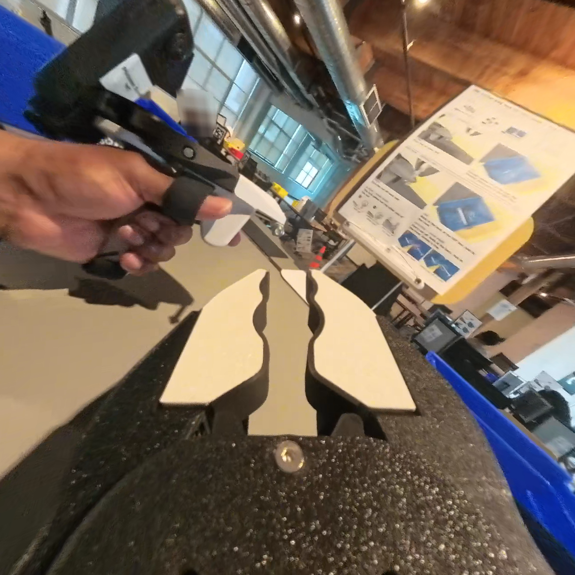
Prompt: Along the optical axis, what's the offset from the point at (54, 336) to the point at (443, 220)?
A. 311mm
B. 151mm
C. 643mm
D. 73mm
Response: A

Prompt: quick check: the point at (164, 7) or the point at (46, 312) closer to cam?
A. the point at (164, 7)
B. the point at (46, 312)
Response: A

Prompt: Range to the point at (456, 406)?
A. 188mm
B. 62mm
C. 130mm
D. 90mm
Response: B

Prompt: how far between the point at (456, 406) and the point at (420, 504)
Response: 29mm.

